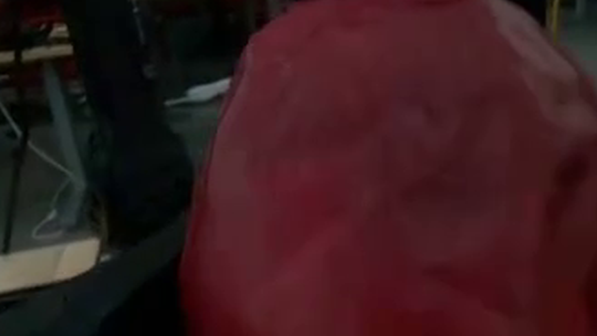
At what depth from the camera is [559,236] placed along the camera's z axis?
74 mm

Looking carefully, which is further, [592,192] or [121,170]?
[121,170]

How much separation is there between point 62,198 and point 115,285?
2.95 metres

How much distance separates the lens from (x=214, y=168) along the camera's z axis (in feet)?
0.28

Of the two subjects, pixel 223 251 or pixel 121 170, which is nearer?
pixel 223 251

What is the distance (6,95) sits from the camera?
11.059 feet

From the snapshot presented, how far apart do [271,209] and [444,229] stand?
0.02m

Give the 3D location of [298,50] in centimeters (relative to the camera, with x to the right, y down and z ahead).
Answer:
(0.0, -1.7, 8.6)

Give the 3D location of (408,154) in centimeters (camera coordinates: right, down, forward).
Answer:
(1.4, -0.2, 7.5)

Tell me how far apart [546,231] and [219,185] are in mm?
44

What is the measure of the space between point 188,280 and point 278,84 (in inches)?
1.15

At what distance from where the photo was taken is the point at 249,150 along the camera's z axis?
0.268 feet

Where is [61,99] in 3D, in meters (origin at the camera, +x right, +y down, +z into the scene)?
(-1.049, -0.309, 2.761)

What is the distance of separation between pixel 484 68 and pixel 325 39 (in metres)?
0.02

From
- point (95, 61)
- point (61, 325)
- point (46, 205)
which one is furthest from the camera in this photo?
point (46, 205)

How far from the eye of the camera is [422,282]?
0.232 feet

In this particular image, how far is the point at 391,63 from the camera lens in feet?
0.26

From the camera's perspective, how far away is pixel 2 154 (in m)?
3.44

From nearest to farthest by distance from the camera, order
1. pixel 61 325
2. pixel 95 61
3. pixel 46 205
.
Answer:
pixel 61 325 < pixel 95 61 < pixel 46 205

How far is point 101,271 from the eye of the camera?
8.4 centimetres

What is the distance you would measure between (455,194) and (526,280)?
0.01 meters

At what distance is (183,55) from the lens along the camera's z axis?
10.583 feet
